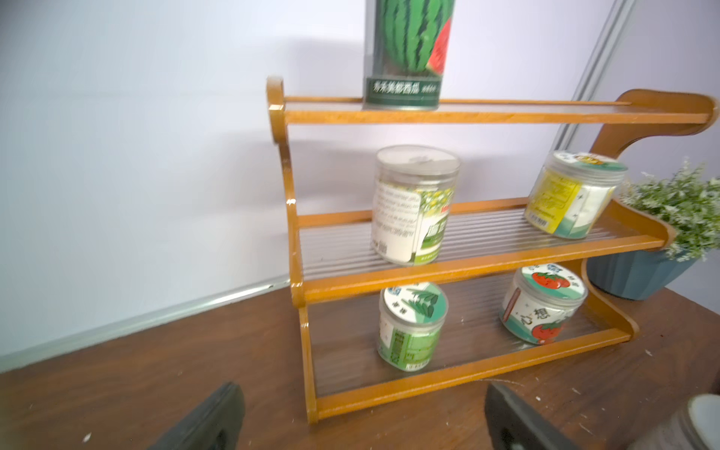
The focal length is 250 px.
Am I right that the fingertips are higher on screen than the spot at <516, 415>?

yes

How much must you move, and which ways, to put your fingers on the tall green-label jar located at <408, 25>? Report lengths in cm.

3.6cm right, 13.7cm up and 17.0cm forward

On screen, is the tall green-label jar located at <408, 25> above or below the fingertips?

above

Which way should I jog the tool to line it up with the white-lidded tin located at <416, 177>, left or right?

right

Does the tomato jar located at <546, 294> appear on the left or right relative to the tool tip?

right

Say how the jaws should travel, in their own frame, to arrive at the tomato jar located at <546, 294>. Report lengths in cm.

24.1cm right, 11.6cm down and 20.2cm forward

